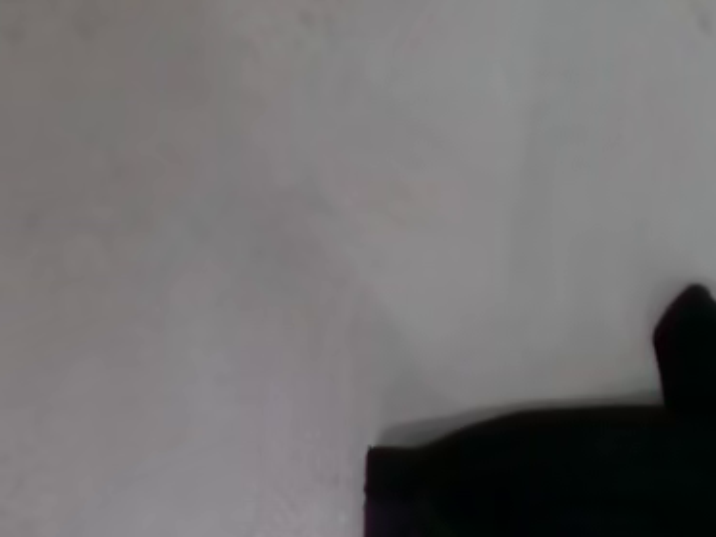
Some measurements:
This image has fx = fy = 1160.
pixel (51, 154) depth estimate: 9.1 in
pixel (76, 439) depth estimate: 9.2 in
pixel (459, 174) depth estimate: 8.7 in
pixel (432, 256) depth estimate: 8.8 in
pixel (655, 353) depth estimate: 8.7 in
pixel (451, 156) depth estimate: 8.7 in
